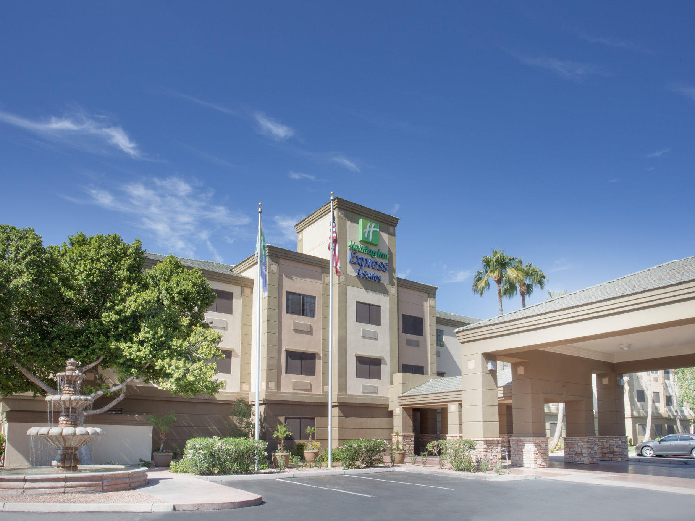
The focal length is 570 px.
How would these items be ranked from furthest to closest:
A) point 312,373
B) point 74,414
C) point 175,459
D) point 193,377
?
point 312,373
point 175,459
point 193,377
point 74,414

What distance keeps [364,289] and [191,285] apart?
1247cm

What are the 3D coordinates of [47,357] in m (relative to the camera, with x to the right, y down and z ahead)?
(-11.51, 3.73, 21.70)

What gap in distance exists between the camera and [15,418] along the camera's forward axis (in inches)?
920

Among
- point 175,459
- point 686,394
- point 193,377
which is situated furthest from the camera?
point 686,394

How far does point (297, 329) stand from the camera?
3153 centimetres

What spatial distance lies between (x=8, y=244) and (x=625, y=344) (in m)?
25.0

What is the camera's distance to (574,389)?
26.7 metres

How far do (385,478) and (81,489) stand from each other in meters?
11.0

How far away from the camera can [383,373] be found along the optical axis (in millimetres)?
34096

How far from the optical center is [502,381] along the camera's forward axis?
27.8m

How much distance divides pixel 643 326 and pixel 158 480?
640 inches

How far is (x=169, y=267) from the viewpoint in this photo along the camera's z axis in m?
25.2

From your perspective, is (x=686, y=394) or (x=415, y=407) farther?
(x=686, y=394)

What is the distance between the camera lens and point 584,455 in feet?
88.4

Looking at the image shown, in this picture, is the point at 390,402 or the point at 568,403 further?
the point at 390,402

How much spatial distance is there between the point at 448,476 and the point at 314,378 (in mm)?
11798

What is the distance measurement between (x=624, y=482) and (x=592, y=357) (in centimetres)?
978

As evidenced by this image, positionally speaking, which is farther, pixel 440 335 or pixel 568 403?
pixel 440 335

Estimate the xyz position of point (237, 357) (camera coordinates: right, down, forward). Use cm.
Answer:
(-604, 535, 3108)

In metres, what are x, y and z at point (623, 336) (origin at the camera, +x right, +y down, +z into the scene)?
(10.79, 2.98, 22.19)

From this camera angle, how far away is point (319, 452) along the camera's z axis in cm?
2889

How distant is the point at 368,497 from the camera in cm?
1551
